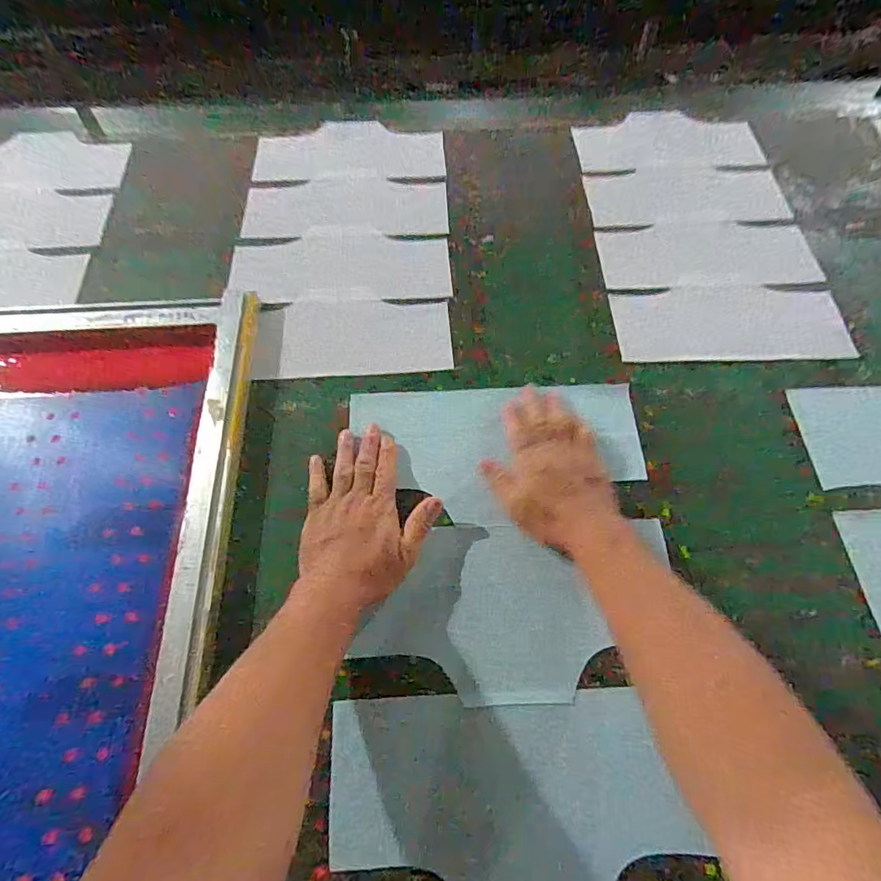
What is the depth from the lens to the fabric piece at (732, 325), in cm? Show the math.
Opposite edges: (614, 327), (845, 324)
Actual size across the view ≈ 30.0 cm
Size in pixels = √((845 - 614)² + (327 - 324)²) = 231 px
Focal length ≈ 500 px
Depth = focal length · actual size / size in pixels = 500 · 30.0 / 231 = 64.9 cm
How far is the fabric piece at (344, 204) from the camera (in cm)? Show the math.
Opposite edges: (245, 210), (446, 206)
Actual size across the view ≈ 29.8 cm
Size in pixels = √((446 - 245)² + (210 - 206)²) = 201 px
Depth = focal length · actual size / size in pixels = 500 · 29.8 / 201 = 74.1 cm
